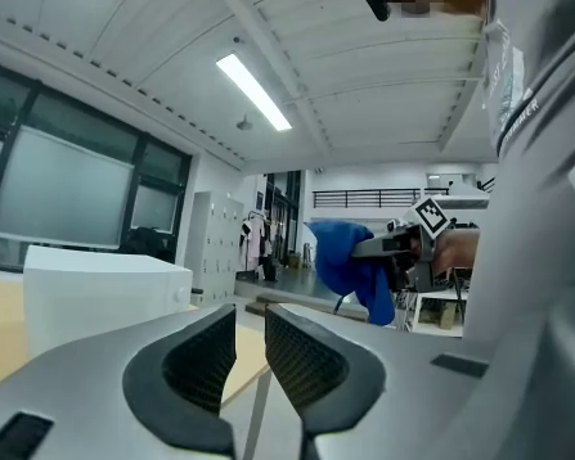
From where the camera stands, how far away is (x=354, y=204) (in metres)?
7.715

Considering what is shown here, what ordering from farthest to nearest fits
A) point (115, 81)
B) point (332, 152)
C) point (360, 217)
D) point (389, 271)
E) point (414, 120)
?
point (360, 217), point (332, 152), point (414, 120), point (115, 81), point (389, 271)

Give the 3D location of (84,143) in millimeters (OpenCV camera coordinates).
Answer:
(-2609, -1102, 1542)

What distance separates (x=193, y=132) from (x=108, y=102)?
1.418m

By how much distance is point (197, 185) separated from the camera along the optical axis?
3052 mm

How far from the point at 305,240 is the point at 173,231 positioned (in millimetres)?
5790

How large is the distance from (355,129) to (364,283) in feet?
10.030

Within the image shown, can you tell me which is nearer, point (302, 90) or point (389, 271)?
point (389, 271)

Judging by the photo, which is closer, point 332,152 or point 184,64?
point 184,64

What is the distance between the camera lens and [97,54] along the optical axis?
3.191ft

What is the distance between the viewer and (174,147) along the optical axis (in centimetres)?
283.1

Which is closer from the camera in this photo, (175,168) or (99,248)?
(99,248)

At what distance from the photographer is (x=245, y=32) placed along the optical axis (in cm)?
120.2

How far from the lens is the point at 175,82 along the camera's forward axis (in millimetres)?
1717

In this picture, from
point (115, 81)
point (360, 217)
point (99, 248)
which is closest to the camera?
point (115, 81)

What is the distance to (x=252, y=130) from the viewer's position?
2925mm

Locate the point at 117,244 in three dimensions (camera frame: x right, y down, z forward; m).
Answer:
(-2.369, 0.271, 2.132)

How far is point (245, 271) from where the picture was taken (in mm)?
4463

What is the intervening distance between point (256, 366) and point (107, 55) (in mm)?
2984

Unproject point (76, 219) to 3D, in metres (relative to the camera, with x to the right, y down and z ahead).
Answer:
(-2.580, -0.066, 1.568)

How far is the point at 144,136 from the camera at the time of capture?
2295mm

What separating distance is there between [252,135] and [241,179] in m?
1.330

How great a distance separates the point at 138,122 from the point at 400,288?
327.4cm
